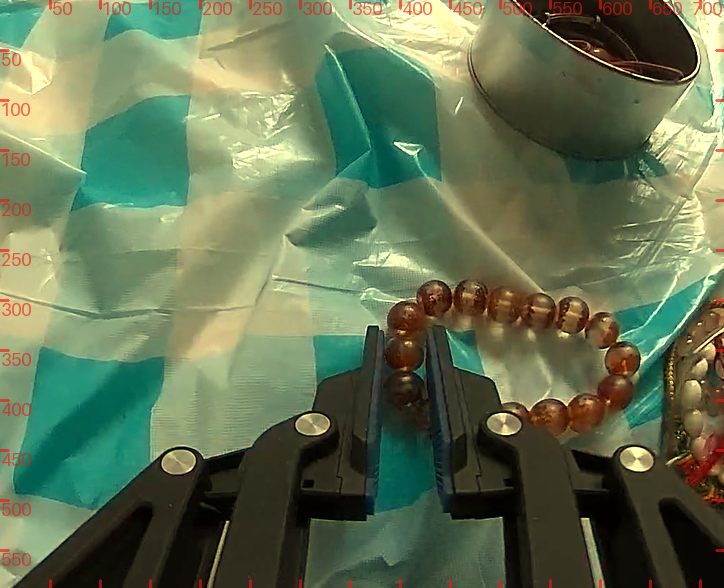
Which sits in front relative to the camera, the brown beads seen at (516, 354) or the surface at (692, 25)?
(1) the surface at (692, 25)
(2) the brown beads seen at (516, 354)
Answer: (2) the brown beads seen at (516, 354)
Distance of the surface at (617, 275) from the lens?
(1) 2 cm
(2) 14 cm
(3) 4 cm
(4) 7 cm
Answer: (2) 14 cm
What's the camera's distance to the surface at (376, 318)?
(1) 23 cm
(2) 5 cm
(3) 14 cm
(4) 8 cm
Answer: (3) 14 cm
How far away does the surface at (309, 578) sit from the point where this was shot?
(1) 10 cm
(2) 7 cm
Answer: (1) 10 cm
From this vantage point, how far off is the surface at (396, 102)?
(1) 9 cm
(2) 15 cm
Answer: (2) 15 cm
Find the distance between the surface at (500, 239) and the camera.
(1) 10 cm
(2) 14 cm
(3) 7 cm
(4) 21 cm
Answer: (2) 14 cm
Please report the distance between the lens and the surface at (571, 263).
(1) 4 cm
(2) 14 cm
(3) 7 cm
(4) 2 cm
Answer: (2) 14 cm
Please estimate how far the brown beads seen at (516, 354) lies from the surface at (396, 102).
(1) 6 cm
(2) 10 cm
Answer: (2) 10 cm
